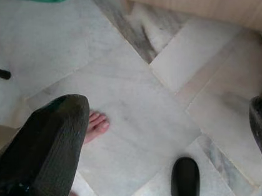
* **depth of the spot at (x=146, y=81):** 69 cm.
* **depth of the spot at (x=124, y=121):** 68 cm.
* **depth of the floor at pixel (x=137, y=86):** 69 cm.
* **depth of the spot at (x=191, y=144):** 65 cm.
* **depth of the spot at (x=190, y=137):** 66 cm.
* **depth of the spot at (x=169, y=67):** 68 cm.
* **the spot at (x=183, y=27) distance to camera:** 68 cm.
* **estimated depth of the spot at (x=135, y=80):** 69 cm.
